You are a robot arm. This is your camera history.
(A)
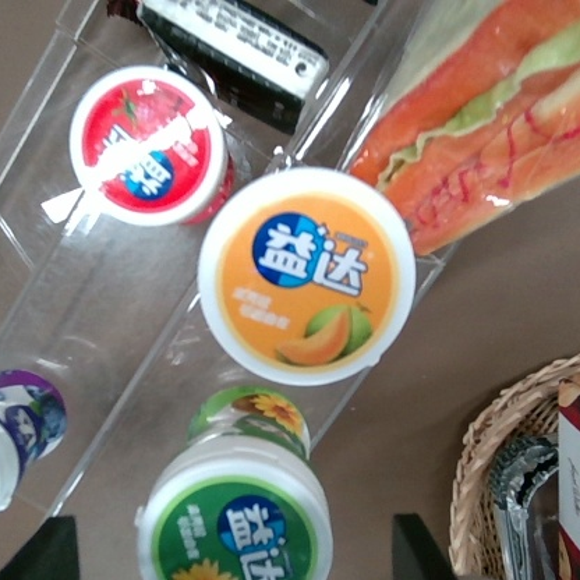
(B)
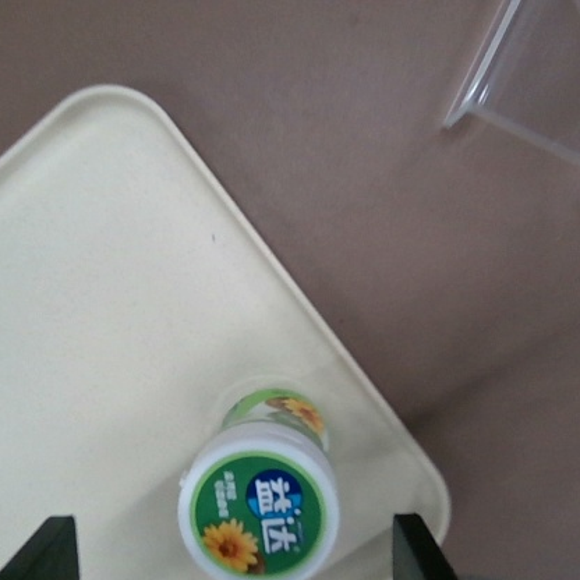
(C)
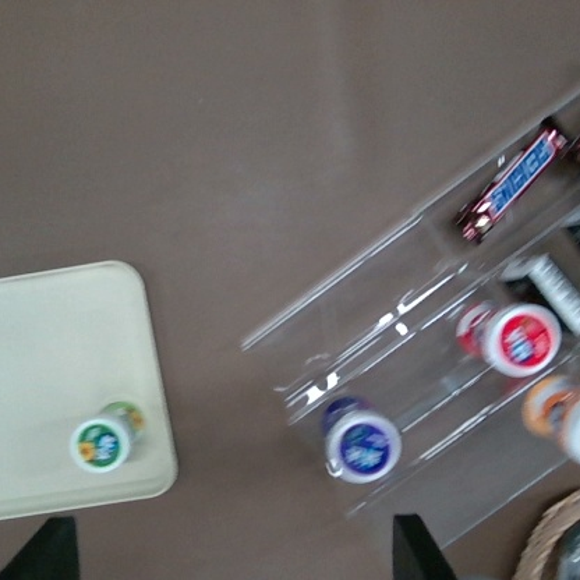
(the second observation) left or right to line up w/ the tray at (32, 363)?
left
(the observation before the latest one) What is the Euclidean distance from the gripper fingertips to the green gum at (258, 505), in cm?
1.7 cm
